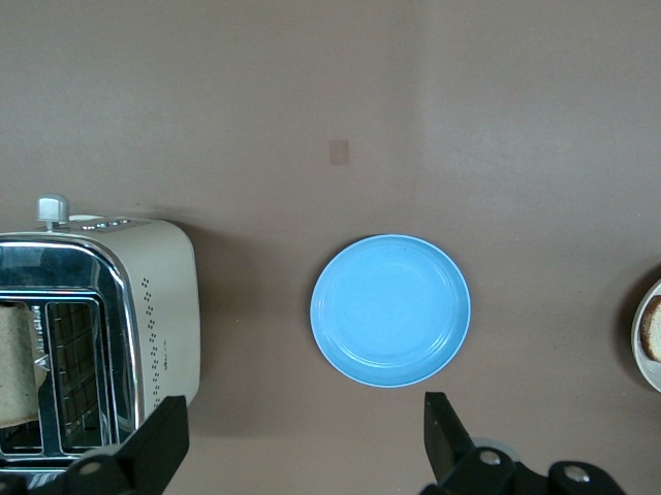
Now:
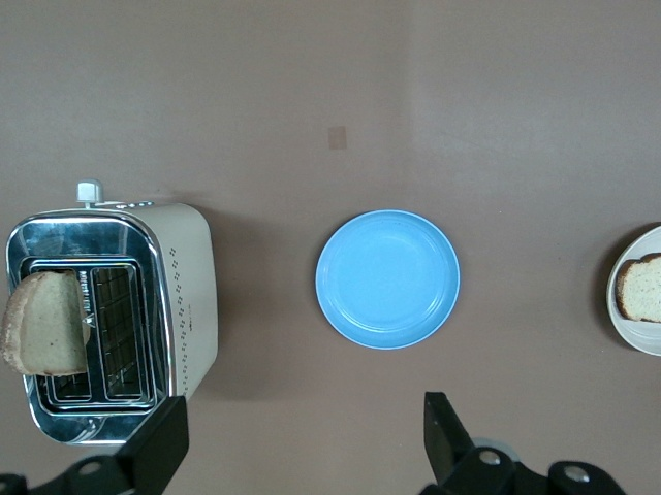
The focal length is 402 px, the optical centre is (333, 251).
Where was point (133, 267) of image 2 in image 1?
[96, 302]
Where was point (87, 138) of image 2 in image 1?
[59, 144]
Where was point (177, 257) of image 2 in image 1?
[150, 288]
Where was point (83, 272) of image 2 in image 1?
[36, 307]
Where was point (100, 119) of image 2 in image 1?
[75, 123]
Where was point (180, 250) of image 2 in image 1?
[155, 278]
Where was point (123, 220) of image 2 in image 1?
[85, 247]
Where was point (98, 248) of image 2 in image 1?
[54, 279]
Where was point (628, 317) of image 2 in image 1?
[654, 358]
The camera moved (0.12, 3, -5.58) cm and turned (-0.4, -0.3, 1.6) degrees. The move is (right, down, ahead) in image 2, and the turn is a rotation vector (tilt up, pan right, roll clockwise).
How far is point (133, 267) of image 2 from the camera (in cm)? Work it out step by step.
Same point in image 1: (96, 302)
Lens distortion: small
Corrected for the turn = (96, 302) rotated by (0.4, 0.3, -1.6) degrees = (101, 306)
Shift in y = 306 - 267 = 39 px
Pixels from centre = 306 - 251 = 55 px
Depth = (focal length · move down - pixels from centre · move ahead) / shift = (402 · 3 - 55 · (-5.58)) / 39 = (1206 - (-306.9)) / 39 = 1512.9 / 39 = 38.8 cm
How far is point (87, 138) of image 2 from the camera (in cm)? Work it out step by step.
Same point in image 1: (59, 144)
Lens distortion: small
Corrected for the turn = (59, 144) rotated by (0.4, 0.3, -1.6) degrees = (59, 149)
Shift in x = 59 - 87 = -28 px
Pixels from centre = 59 - 333 = -274 px
Depth = (focal length · move right - pixels from centre · move ahead) / shift = (402 · 0.12 - (-274) · (-5.58)) / (-28) = (48.24 - 1528.92) / (-28) = -1480.68 / (-28) = 52.9 cm
